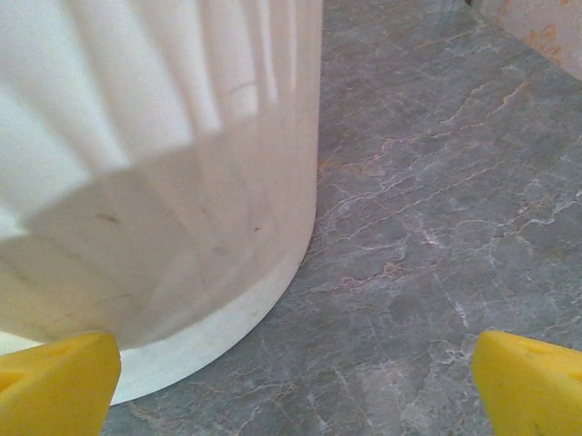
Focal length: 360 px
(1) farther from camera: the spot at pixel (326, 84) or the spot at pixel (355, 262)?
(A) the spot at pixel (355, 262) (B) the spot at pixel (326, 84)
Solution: B
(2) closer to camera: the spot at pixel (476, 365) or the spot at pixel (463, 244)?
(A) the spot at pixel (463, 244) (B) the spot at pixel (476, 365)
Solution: B
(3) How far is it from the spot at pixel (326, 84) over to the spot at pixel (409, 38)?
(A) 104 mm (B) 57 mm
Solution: A
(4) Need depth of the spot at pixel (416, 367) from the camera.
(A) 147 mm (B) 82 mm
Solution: A
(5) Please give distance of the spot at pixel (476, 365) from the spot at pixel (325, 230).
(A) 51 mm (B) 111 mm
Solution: B
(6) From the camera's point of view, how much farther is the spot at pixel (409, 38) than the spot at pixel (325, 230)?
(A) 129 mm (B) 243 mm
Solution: A
